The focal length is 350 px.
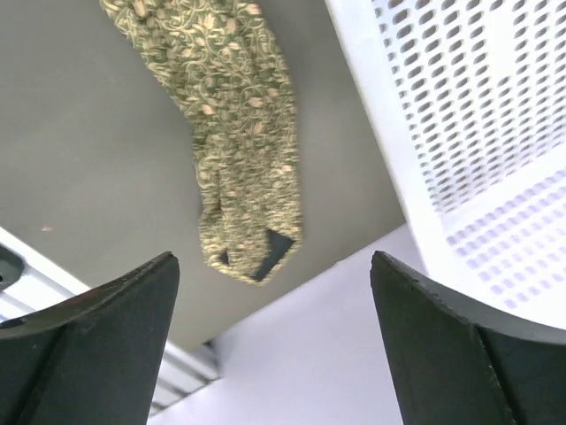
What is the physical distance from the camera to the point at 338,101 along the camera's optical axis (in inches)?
9.29

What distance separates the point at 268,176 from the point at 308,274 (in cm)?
11.5

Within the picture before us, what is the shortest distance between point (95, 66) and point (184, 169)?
7.7 cm

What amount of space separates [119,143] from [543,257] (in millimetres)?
340

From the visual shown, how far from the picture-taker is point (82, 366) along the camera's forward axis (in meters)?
0.076

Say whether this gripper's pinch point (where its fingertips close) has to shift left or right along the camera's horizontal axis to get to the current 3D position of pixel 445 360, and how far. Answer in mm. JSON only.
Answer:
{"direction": "right", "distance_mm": 43}

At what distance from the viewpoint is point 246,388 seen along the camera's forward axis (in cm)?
35.5

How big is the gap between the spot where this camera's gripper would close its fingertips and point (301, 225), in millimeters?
141

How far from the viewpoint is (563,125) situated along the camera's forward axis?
30.8cm

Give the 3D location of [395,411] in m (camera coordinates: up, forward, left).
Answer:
(-0.159, 0.279, -0.092)

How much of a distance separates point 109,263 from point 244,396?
19.6cm

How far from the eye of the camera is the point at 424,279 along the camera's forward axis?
11.4 cm

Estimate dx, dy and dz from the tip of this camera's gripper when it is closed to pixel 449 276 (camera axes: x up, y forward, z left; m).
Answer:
(-0.016, 0.055, -0.103)

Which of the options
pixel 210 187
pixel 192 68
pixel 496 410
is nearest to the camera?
pixel 496 410

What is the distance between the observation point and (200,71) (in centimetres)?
20.2

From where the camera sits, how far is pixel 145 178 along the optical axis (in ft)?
0.752

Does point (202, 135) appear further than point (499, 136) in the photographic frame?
No

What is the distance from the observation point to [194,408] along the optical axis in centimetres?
36.6

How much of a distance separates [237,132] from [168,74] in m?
0.054

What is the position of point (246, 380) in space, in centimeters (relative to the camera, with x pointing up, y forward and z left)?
(-17.2, 36.1, 3.8)

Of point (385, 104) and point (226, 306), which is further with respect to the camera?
point (226, 306)

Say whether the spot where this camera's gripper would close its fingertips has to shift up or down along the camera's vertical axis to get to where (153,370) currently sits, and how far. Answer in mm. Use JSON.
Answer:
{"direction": "down", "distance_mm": 34}

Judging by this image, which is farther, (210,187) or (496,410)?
(210,187)

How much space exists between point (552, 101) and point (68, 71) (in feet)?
1.175

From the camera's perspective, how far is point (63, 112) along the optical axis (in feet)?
0.637

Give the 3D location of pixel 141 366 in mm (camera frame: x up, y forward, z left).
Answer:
(-48, 109, 45)

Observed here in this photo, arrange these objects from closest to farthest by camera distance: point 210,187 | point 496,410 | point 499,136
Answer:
1. point 496,410
2. point 210,187
3. point 499,136
